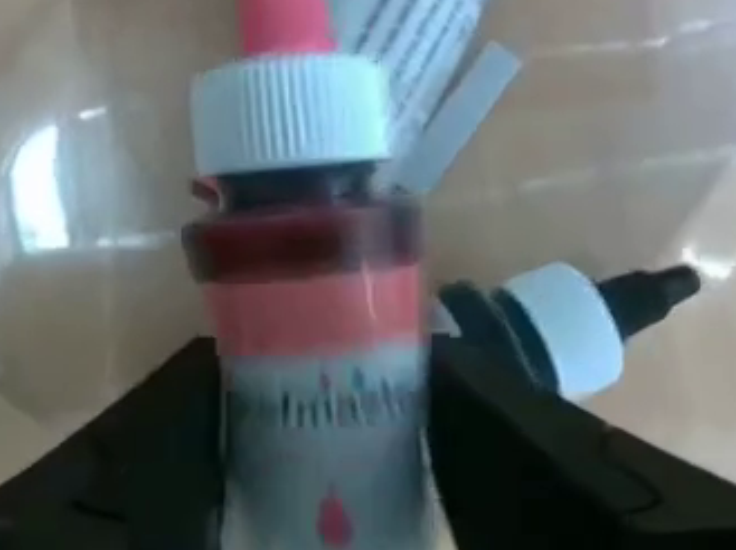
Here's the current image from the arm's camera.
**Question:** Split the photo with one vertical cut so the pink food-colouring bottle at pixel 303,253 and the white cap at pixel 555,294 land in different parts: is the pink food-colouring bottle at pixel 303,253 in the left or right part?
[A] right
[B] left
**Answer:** B

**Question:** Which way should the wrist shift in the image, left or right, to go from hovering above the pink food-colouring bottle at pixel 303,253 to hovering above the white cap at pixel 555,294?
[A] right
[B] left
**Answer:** A

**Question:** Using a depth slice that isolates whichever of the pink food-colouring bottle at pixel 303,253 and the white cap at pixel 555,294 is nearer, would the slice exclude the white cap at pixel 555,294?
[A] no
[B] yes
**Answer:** B

